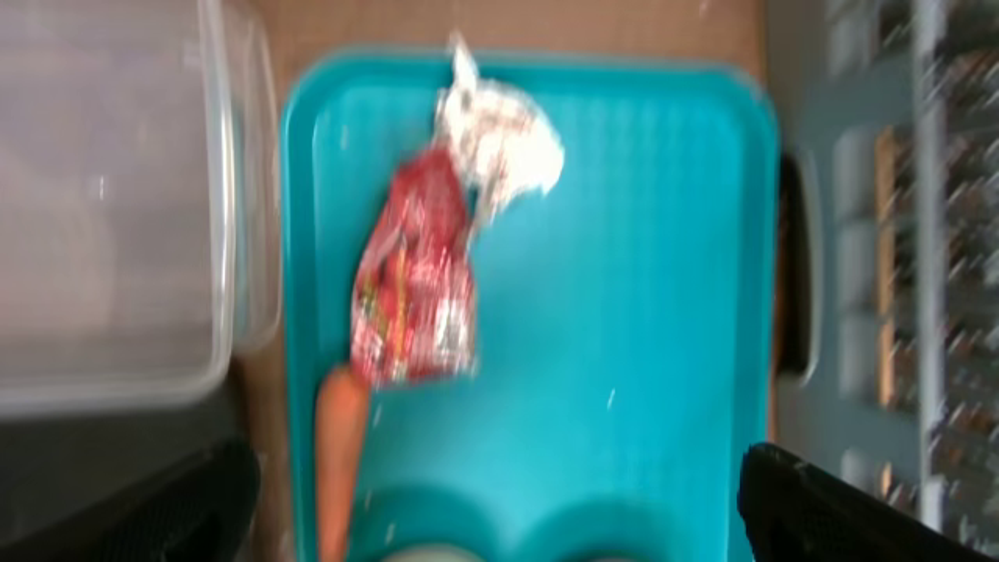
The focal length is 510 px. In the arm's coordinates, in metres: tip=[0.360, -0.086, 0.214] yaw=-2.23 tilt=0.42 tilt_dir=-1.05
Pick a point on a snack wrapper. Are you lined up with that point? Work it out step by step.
Snack wrapper: at (414, 286)
Spot straight below the gripper: (440, 315)
Gap right in the image ≈ -0.016 m
Gap up in the image ≈ 0.017 m
Image right, in the arm's axes = (cos(yaw), sin(yaw)) = (cos(-2.23), sin(-2.23)) = (-0.612, -0.790)
Image up, in the arm's axes = (-sin(yaw), cos(yaw)) = (0.790, -0.612)
Move = gap right * image right + gap up * image up = -0.016 * (-0.612, -0.790) + 0.017 * (0.790, -0.612) = (0.023, 0.002) m
Goal = tip + move = (0.360, -0.086) + (0.023, 0.002) = (0.383, -0.084) m
Distance to move = sqrt(0.023^2 + 0.002^2) = 0.023 m
Lined up (within 0.02 m)? 0.023 >= 0.02, so no
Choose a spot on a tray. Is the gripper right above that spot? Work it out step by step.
Tray: at (556, 459)
Spot straight below the gripper: (440, 315)
Gap right in the image ≈ 0.077 m
Gap up in the image ≈ -0.099 m
Image right, in the arm's axes = (cos(yaw), sin(yaw)) = (cos(-2.23), sin(-2.23)) = (-0.612, -0.790)
Image up, in the arm's axes = (-sin(yaw), cos(yaw)) = (0.790, -0.612)
Move = gap right * image right + gap up * image up = 0.077 * (-0.612, -0.790) + (-0.099) * (0.790, -0.612) = (-0.125, 0.000) m
Goal = tip + move = (0.360, -0.086) + (-0.125, 0.000) = (0.235, -0.086) m
Distance to move = sqrt((-0.125)^2 + 0.000^2) = 0.125 m
Lined up (within 0.02 m)? 0.125 >= 0.02, so no
